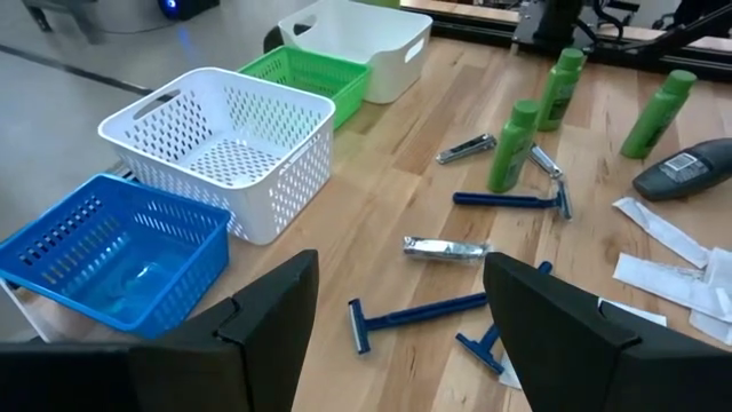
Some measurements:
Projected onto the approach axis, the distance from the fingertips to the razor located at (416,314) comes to 15.2 centimeters.
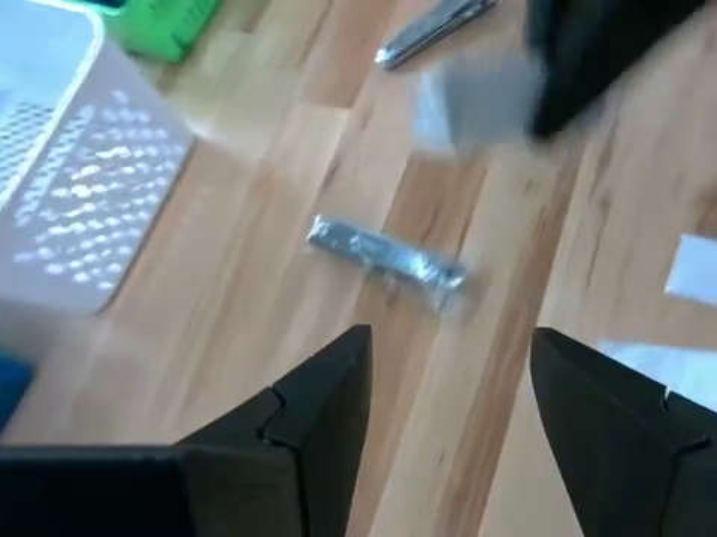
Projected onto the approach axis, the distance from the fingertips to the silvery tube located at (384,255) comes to 12.8 centimeters.
